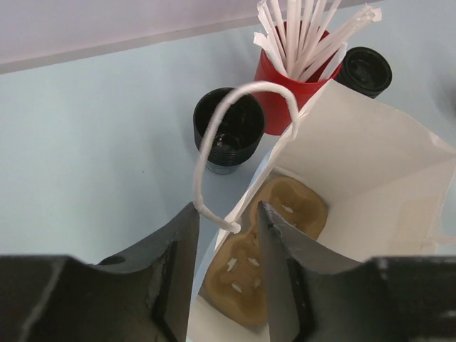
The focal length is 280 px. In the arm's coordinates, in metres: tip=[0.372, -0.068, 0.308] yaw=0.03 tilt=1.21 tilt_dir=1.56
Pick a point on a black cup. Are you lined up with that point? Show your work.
Black cup: at (241, 130)
Spot straight below the gripper: (214, 245)
Offset right in the image ≈ 0.037 m
Offset up in the image ≈ 0.158 m
Image right, in the arm's axes = (cos(yaw), sin(yaw)) = (cos(0.03), sin(0.03)) = (1.000, 0.030)
Image up, in the arm's axes = (-sin(yaw), cos(yaw)) = (-0.030, 1.000)
Move = offset right × image right + offset up × image up = 0.037 × (1.000, 0.030) + 0.158 × (-0.030, 1.000) = (0.032, 0.159) m
Goal = tip + move = (0.372, -0.068) + (0.032, 0.159) = (0.404, 0.091) m
Distance to move = √(0.032² + 0.159²) = 0.162 m
Lined up (within 0.02 m)? 0.162 ≥ 0.02, so no
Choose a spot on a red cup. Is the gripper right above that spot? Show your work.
Red cup: at (274, 106)
Spot straight below the gripper: (214, 245)
Offset right in the image ≈ 0.087 m
Offset up in the image ≈ 0.194 m
Image right, in the arm's axes = (cos(yaw), sin(yaw)) = (cos(0.03), sin(0.03)) = (1.000, 0.030)
Image up, in the arm's axes = (-sin(yaw), cos(yaw)) = (-0.030, 1.000)
Move = offset right × image right + offset up × image up = 0.087 × (1.000, 0.030) + 0.194 × (-0.030, 1.000) = (0.081, 0.197) m
Goal = tip + move = (0.372, -0.068) + (0.081, 0.197) = (0.453, 0.129) m
Distance to move = √(0.081² + 0.197²) = 0.213 m
Lined up (within 0.02 m)? 0.213 ≥ 0.02, so no
